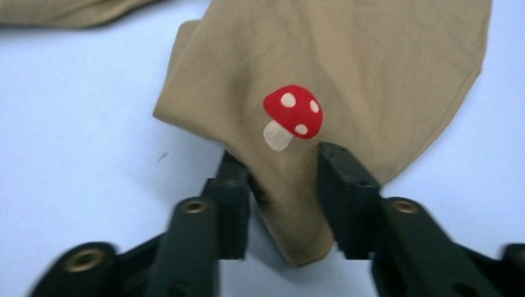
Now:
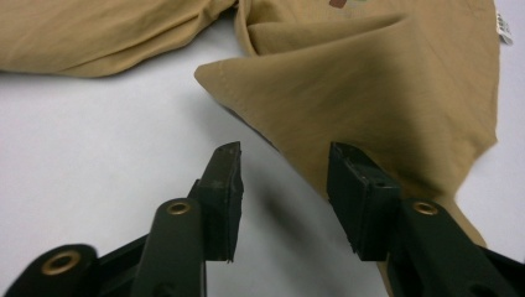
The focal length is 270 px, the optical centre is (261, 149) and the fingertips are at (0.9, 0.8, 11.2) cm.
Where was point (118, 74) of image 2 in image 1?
[106, 24]
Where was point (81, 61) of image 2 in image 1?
[68, 9]
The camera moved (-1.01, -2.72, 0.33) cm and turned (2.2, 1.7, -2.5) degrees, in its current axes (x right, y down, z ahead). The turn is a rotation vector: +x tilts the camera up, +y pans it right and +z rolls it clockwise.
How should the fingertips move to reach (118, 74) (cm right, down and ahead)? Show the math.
Same point in image 1: (106, 24)
Lens distortion: small
With the camera's turn undone = (106, 24) rotated by (-2.2, -1.7, 2.5) degrees = (103, 28)
Parallax in y = 28 - 74 = -46 px
Pixels from centre = 28 - 149 = -121 px
Depth = (focal length · move down - pixels from centre · move ahead) / parallax = (270 · (-2.72) - (-121) · 0.33) / (-46) = (-734.4 - (-39.93)) / (-46) = -694.47 / (-46) = 15.1 cm
Right of the camera = (x - centre x) · depth / focal length = (118 - 261) · 15.1 / 270 = -8.0 cm
Down from the camera = (y - centre y) · depth / focal length = (74 - 149) · 15.1 / 270 = -4.2 cm
From the fingertips = (right, down, depth) - fingertips = (-8.0, -4.2, 15.1) - (0.9, 0.8, 11.2) = (-8.9, -5.0, 3.9) cm
Between the fingers? no
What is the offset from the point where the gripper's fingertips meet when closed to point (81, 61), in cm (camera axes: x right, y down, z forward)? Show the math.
Same point in image 1: (68, 9)
Lens distortion: small
With the camera's turn undone = (68, 9) rotated by (-2.2, -1.7, 2.5) degrees = (66, 11)
Parallax in y = 11 - 61 = -50 px
Pixels from centre = 11 - 149 = -138 px
Depth = (focal length · move down - pixels from centre · move ahead) / parallax = (270 · (-2.72) - (-138) · 0.33) / (-50) = (-734.4 - (-45.54)) / (-50) = -688.86 / (-50) = 13.8 cm
Right of the camera = (x - centre x) · depth / focal length = (81 - 261) · 13.8 / 270 = -9.2 cm
Down from the camera = (y - centre y) · depth / focal length = (61 - 149) · 13.8 / 270 = -4.5 cm
From the fingertips = (right, down, depth) - fingertips = (-9.2, -4.5, 13.8) - (0.9, 0.8, 11.2) = (-10.1, -5.3, 2.6) cm
Between the fingers? no
